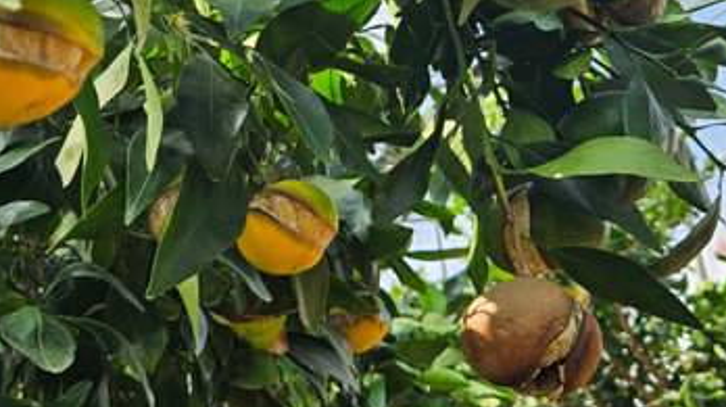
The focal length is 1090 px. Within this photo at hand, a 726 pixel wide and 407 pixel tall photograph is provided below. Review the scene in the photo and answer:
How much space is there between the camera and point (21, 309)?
56 centimetres

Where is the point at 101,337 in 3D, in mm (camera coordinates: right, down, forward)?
(-147, 75, 610)

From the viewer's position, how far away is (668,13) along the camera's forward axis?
745 mm

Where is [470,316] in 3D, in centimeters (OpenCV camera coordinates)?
(6, 6, 59)

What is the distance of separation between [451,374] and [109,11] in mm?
777

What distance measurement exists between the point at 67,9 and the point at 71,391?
27cm

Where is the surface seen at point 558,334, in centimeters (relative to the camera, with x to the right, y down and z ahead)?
(10, 7, 56)

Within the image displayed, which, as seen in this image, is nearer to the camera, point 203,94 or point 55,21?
point 55,21

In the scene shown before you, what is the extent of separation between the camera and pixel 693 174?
1.63 feet

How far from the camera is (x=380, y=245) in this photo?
2.61 feet

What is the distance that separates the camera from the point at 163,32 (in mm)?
481

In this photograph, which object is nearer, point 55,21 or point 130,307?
point 55,21

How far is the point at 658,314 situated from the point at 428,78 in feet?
0.78

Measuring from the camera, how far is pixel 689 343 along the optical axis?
2.60m

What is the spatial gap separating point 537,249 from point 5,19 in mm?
338

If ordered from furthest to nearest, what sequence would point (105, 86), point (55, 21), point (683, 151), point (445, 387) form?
point (445, 387) > point (683, 151) > point (105, 86) > point (55, 21)

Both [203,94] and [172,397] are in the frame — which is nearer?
[203,94]

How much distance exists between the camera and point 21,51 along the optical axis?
0.36 m

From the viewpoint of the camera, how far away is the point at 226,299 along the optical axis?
0.72 metres

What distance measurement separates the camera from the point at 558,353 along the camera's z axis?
1.88 ft

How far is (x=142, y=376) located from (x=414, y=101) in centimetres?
26

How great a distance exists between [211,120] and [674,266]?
0.29 m

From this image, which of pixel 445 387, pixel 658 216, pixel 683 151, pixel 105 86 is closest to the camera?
pixel 105 86
